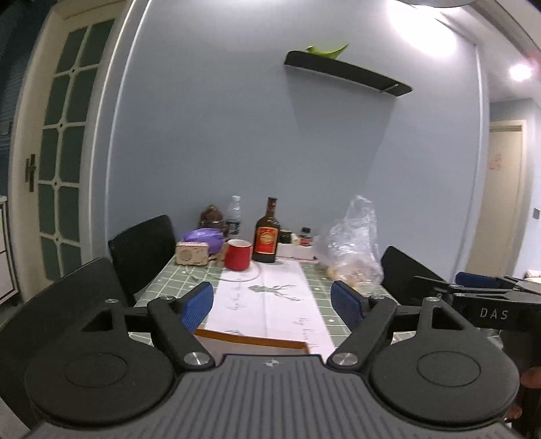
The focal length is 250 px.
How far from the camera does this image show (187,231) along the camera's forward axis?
109.5 centimetres

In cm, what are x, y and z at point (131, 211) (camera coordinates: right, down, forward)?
(-66.2, -6.0, 105.9)

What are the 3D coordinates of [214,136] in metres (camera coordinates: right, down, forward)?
(-0.246, -0.378, 1.018)

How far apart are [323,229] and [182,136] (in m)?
0.75

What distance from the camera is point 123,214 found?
41.64 inches

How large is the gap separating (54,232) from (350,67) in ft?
6.10

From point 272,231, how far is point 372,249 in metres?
0.40

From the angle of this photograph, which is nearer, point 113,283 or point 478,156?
point 113,283

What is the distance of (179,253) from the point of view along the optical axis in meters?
0.80

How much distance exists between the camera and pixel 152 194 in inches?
41.33

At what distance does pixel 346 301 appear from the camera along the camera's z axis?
0.11 metres

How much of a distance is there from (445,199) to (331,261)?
91.3 centimetres

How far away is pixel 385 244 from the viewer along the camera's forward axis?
1200mm

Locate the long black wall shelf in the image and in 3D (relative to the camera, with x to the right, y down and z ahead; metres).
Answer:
(348,73), at (0.337, -0.667, 0.933)

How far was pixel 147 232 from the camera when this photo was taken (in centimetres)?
77.5

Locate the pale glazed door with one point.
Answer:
[51, 162]

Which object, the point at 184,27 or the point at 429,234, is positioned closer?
the point at 184,27

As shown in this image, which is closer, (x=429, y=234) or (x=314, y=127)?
(x=314, y=127)

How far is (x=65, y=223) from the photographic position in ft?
3.75
